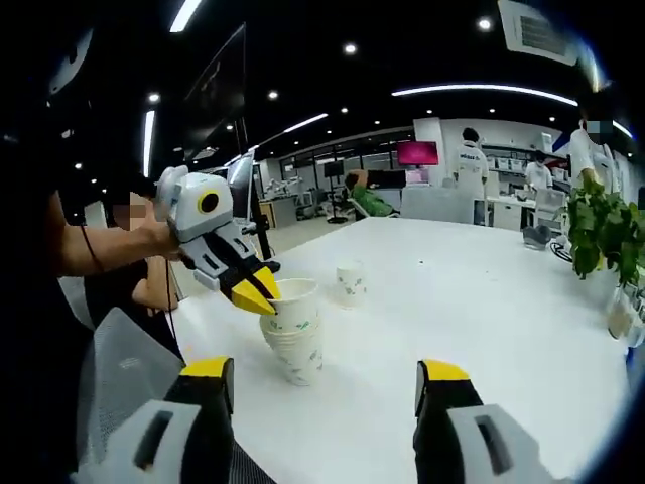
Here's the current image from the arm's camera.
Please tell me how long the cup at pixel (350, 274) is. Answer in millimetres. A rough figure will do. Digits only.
90
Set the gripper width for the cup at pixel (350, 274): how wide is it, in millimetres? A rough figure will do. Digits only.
56
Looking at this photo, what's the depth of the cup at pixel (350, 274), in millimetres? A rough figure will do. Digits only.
404
